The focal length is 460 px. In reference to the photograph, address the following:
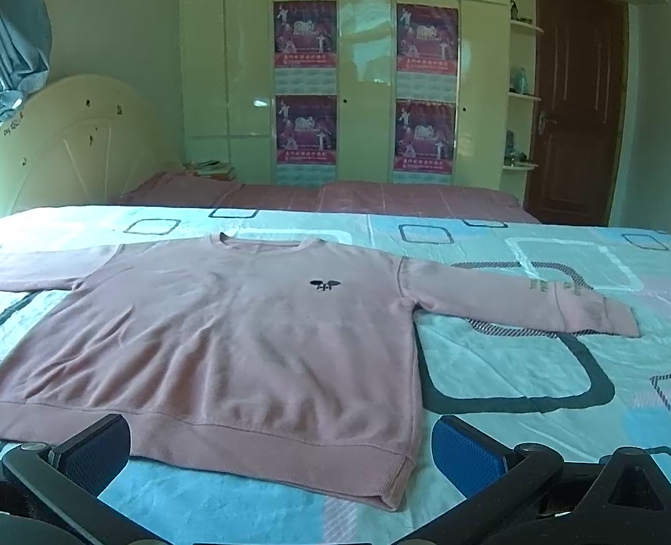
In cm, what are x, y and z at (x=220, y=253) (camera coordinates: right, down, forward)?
(-20.0, -3.5, 78.7)

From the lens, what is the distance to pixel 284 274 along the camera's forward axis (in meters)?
0.71

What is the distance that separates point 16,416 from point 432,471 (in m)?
0.40

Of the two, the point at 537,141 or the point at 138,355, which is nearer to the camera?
the point at 138,355

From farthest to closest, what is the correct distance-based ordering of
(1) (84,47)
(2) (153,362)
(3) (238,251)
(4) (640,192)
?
(4) (640,192) > (1) (84,47) > (3) (238,251) > (2) (153,362)

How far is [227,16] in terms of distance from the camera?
8.310 feet

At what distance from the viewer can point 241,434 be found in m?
0.38

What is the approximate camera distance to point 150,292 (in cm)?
63.0

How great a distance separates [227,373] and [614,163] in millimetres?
3840

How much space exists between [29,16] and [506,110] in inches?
105.01

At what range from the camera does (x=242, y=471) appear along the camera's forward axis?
34.4cm

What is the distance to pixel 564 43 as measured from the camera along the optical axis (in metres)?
2.88

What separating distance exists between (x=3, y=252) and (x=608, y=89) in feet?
12.85

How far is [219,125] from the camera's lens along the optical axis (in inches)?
111.99

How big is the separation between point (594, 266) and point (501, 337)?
38.5 cm

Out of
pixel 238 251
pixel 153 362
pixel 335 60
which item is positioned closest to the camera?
pixel 153 362

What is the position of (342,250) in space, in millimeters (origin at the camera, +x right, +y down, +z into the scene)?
(13, -38, 808)

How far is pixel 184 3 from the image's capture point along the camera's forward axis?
97.67 inches

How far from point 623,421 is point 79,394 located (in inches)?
22.87

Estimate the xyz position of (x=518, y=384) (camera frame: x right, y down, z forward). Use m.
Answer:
(0.206, 0.120, 0.472)

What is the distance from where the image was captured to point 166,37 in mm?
2404

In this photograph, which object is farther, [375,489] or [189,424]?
[189,424]

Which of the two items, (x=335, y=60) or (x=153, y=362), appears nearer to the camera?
(x=153, y=362)
